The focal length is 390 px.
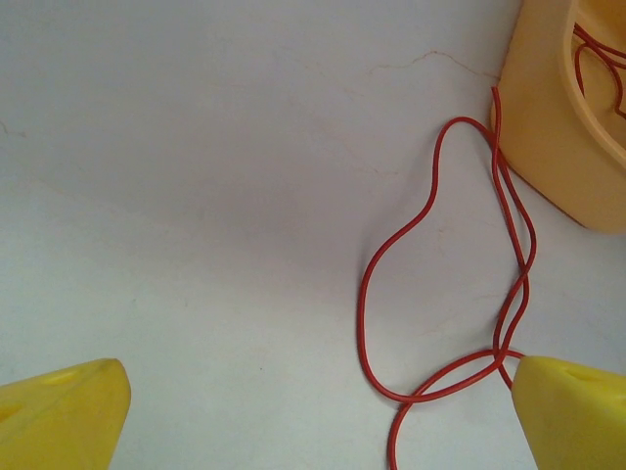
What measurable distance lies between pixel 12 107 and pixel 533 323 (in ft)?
0.94

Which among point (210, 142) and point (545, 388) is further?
point (210, 142)

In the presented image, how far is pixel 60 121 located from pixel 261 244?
3.82 inches

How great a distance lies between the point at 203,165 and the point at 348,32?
5.11 inches

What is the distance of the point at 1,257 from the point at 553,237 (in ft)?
1.00

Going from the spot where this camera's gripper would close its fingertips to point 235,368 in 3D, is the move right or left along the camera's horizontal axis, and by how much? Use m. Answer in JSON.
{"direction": "left", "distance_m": 0.034}

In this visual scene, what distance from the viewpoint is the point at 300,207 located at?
190 millimetres

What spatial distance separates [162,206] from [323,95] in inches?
4.23

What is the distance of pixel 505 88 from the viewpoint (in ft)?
0.83

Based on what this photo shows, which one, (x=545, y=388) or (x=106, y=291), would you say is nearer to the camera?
(x=545, y=388)

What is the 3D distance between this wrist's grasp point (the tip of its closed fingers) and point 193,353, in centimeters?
8.0

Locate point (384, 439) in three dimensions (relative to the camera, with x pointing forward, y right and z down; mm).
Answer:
(178, 33, 95)

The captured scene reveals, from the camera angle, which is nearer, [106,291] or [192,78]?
[106,291]

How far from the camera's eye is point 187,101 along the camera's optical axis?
0.591ft

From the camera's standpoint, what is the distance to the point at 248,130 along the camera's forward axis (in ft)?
0.62

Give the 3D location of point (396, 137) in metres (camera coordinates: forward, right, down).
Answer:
(0.227, 0.049, -0.057)

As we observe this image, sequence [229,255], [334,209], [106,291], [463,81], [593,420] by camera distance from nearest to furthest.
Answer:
1. [593,420]
2. [106,291]
3. [229,255]
4. [334,209]
5. [463,81]

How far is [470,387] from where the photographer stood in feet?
0.67

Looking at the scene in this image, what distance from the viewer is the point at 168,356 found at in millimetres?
151

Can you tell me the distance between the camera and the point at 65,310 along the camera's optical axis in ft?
0.46

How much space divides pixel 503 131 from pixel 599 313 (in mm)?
143

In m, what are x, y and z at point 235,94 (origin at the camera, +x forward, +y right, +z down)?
(0.191, -0.039, -0.070)

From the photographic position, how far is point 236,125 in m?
0.19

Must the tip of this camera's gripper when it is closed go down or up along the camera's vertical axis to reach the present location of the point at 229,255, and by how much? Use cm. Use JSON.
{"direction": "up", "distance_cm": 2.6}

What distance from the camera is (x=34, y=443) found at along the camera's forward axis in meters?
0.07

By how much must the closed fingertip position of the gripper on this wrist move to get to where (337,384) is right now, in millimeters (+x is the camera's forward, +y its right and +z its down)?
(82, 10, 34)

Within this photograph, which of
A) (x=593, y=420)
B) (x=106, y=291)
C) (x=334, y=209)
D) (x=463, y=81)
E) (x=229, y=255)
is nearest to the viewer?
(x=593, y=420)
